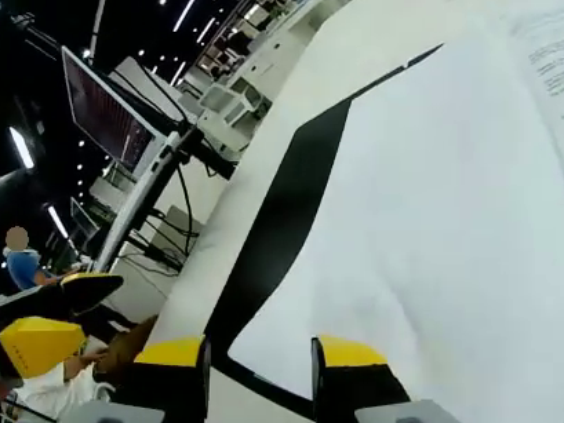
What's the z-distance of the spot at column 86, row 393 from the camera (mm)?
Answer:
About 799 mm from the camera.
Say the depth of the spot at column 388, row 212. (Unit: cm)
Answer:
Depth: 17.4 cm.
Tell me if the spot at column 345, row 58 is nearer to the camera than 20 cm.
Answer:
Nope
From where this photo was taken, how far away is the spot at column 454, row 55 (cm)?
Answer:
Maybe 19.5 cm.
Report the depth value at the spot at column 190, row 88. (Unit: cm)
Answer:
About 487.3 cm.
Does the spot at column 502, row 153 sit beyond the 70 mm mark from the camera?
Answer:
Yep
